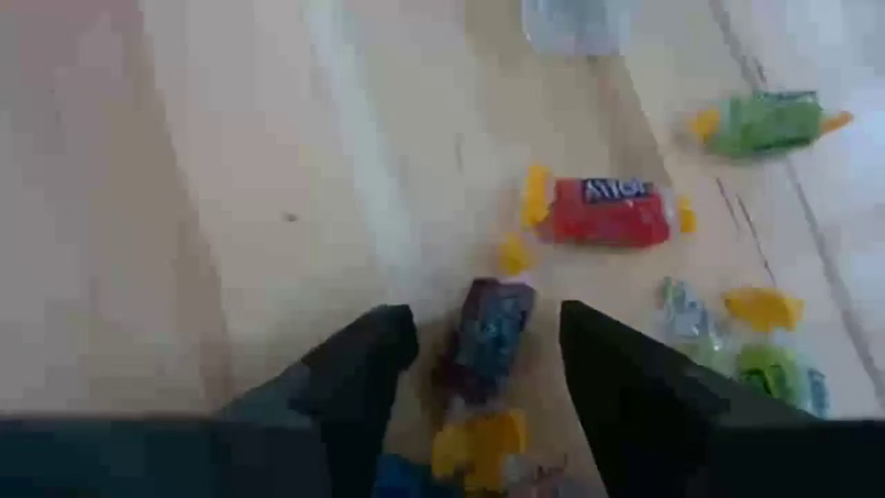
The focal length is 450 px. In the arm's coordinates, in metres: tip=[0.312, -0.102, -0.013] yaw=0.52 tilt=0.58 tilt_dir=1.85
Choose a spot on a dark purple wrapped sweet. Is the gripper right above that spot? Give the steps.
Dark purple wrapped sweet: pixel (486, 328)
Spot straight below the gripper: (488, 327)
Error right in the picture ≈ -0.002 m
Error up in the picture ≈ 0.000 m
Picture right, in the arm's axes = (cos(yaw), sin(yaw)) = (cos(0.52), sin(0.52)) = (0.868, 0.497)
Picture up, in the arm's axes = (-sin(yaw), cos(yaw)) = (-0.497, 0.868)
Move = error right × picture right + error up × picture up = -0.002 × (0.868, 0.497) + 0.000 × (-0.497, 0.868) = (-0.002, -0.001) m
Goal = tip + move = (0.312, -0.102) + (-0.002, -0.001) = (0.310, -0.103) m
Length of the move = √((-0.002)² + (-0.001)²) = 0.002 m
Lined up (within 0.02 m)? 0.002 < 0.02, so yes
